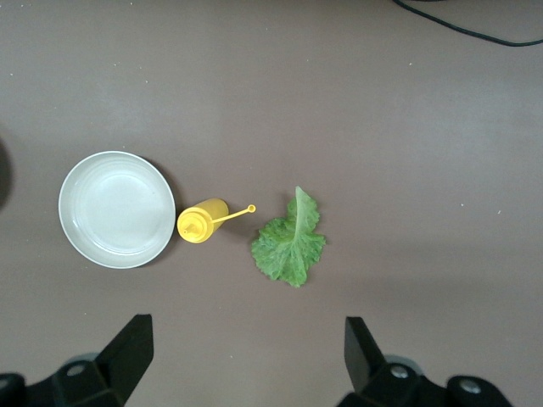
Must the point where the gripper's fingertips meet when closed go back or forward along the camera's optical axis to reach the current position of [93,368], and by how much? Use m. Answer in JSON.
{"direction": "back", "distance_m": 0.053}

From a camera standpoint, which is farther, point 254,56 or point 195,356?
point 195,356

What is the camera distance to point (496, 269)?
0.56 metres

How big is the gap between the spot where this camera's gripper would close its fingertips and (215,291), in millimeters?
441

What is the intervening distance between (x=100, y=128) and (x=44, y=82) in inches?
4.70

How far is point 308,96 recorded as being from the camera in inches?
21.13

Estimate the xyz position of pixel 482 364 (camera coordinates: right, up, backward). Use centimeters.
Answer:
(37.7, -28.8, -58.7)

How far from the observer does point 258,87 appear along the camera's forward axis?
0.54 meters

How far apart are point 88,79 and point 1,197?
0.27 m

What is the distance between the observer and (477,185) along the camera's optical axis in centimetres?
54.7

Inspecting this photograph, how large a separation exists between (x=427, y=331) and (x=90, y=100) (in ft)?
2.33

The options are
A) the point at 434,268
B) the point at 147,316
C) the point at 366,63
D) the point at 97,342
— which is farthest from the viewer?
the point at 97,342

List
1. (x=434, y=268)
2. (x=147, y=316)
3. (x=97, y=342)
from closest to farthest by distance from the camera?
(x=147, y=316) < (x=434, y=268) < (x=97, y=342)

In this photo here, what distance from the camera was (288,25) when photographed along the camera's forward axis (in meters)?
0.52

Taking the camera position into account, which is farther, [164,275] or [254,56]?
[164,275]

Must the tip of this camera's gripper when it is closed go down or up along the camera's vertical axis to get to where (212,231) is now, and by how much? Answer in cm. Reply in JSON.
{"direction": "up", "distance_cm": 2.5}

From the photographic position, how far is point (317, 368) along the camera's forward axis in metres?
0.60

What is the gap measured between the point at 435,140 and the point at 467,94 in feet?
0.29

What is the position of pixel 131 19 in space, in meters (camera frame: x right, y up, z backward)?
(-0.231, 0.302, -0.530)

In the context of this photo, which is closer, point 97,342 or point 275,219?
point 275,219

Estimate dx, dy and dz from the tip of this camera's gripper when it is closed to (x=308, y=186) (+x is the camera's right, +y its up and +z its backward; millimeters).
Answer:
(70, 90, -392)

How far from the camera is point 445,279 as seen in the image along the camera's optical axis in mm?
569

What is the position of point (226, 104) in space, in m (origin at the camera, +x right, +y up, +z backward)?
(-0.078, 0.166, -0.542)

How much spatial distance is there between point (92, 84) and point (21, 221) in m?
0.28

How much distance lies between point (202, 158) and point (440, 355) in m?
0.55

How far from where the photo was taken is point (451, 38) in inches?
20.45

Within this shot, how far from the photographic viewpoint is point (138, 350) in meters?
0.14
